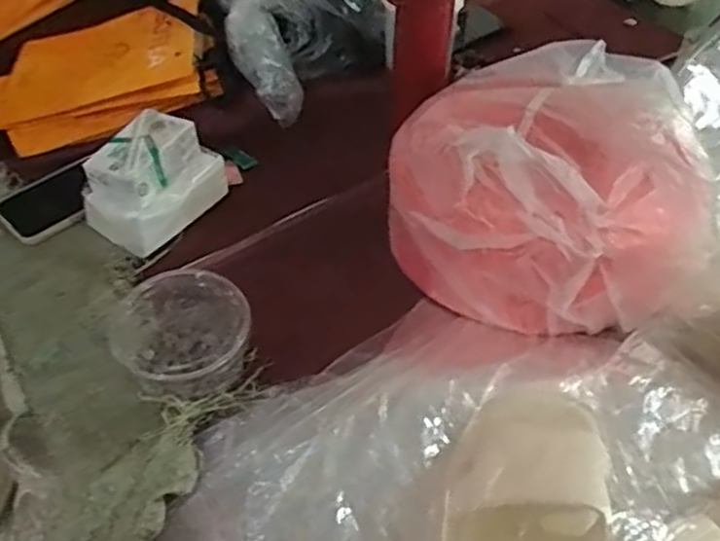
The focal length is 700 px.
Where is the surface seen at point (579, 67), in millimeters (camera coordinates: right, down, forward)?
(224, -207, 716)

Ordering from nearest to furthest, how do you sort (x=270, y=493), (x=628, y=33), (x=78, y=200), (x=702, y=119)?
(x=270, y=493)
(x=78, y=200)
(x=702, y=119)
(x=628, y=33)

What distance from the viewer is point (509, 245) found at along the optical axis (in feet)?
1.86

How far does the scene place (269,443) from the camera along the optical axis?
556 millimetres

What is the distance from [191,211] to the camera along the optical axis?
737mm

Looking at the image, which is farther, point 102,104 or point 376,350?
point 102,104

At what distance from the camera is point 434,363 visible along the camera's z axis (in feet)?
2.02

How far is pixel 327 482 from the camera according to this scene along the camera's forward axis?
0.53 m

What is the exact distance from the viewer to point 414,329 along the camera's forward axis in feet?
2.15

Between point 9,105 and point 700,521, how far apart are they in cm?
83.6

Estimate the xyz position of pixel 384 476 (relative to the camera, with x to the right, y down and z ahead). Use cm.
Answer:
(1.9, 15.8, 53.9)

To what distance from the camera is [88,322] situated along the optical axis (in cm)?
63.8

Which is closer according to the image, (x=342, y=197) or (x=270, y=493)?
(x=270, y=493)

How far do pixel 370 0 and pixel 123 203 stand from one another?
0.43 meters

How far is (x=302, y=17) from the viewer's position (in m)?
0.88

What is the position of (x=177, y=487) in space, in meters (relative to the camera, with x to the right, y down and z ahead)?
(-0.137, 0.163, 0.524)

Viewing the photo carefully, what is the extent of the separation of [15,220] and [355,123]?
408 millimetres

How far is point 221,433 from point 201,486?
49 millimetres

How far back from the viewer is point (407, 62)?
2.630ft

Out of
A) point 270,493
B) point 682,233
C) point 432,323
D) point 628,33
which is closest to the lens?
point 270,493

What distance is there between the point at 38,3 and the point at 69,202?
0.47 m

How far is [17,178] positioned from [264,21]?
0.34 metres

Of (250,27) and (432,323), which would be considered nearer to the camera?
(432,323)
